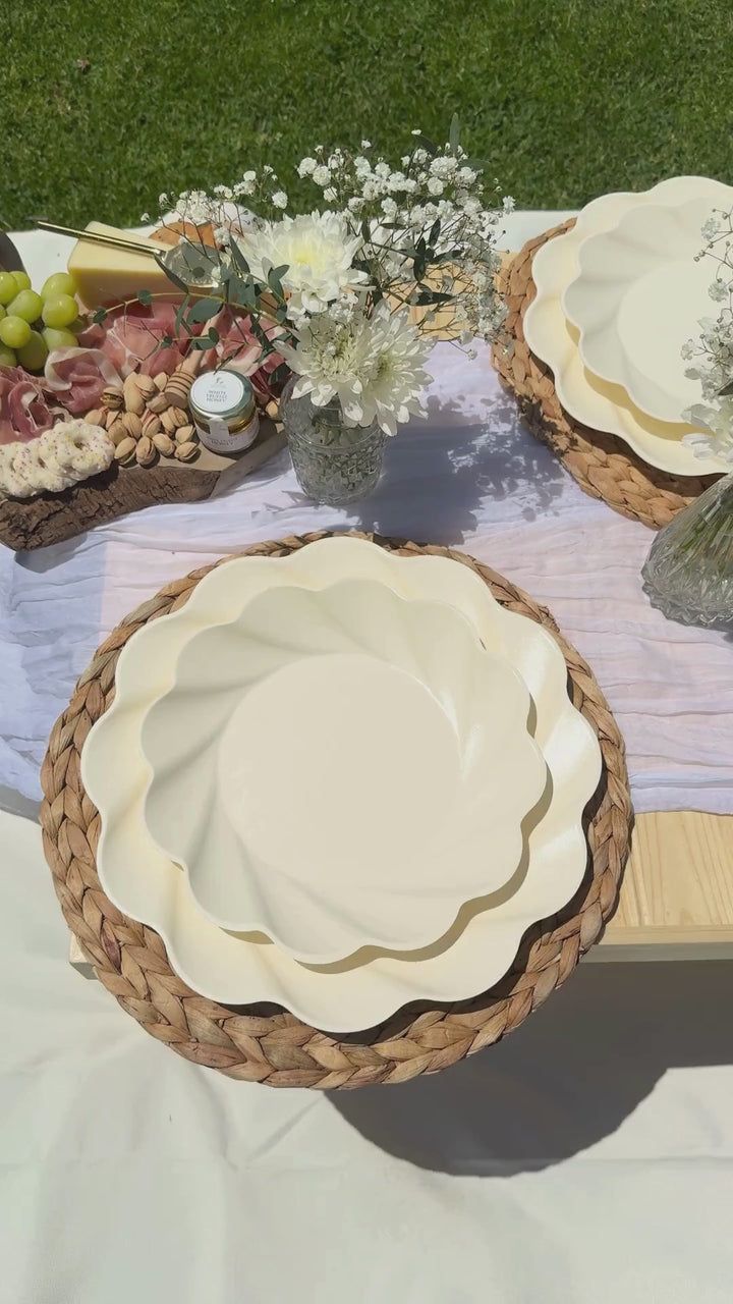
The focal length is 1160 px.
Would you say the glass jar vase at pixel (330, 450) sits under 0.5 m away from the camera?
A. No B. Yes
A
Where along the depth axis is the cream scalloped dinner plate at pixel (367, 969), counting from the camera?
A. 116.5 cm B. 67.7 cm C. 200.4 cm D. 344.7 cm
B
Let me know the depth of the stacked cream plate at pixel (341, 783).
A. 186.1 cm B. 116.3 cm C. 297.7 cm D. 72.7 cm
D
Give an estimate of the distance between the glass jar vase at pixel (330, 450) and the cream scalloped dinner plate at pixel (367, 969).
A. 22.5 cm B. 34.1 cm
B
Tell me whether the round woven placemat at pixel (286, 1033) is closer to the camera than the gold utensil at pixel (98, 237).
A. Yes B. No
A
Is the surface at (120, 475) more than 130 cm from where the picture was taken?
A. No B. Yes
A
